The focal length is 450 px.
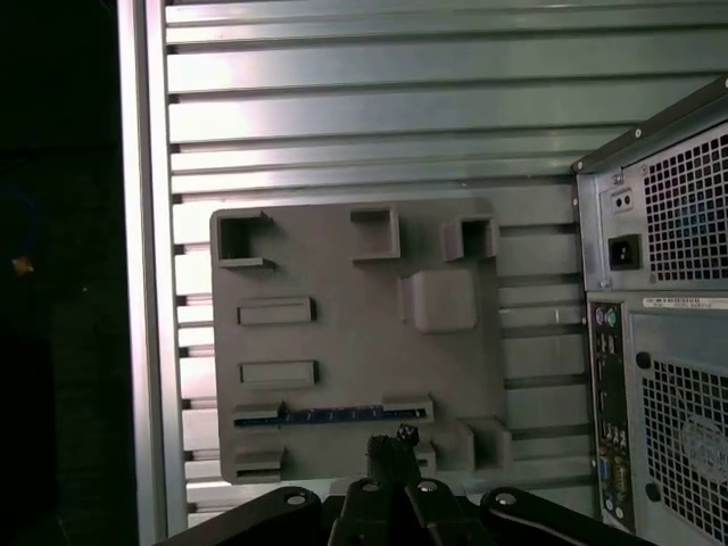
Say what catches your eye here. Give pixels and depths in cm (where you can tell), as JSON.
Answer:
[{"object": "case", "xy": [666, 342], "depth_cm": 25.8}, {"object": "grey fixture", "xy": [342, 262]}]

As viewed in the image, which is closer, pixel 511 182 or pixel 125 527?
pixel 511 182

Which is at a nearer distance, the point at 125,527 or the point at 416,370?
the point at 416,370

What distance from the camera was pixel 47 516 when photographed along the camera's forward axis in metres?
1.120

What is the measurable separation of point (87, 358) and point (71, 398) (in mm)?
108

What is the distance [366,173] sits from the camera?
1.160 feet

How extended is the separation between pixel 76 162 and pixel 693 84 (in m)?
1.292

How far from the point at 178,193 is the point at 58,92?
1123 mm

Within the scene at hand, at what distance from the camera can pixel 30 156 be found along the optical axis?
115.6 centimetres

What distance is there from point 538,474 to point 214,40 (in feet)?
1.403

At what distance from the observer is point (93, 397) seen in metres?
1.131

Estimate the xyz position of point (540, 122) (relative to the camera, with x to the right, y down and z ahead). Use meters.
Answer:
(0.142, -0.125, 0.358)

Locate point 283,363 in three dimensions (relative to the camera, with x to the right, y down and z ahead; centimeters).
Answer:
(-5.8, 6.2, 33.3)

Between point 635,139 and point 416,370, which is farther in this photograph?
point 416,370

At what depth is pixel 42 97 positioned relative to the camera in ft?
3.824

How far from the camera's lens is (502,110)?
0.357 metres

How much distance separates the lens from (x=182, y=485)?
1.126ft

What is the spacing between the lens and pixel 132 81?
35.2 cm
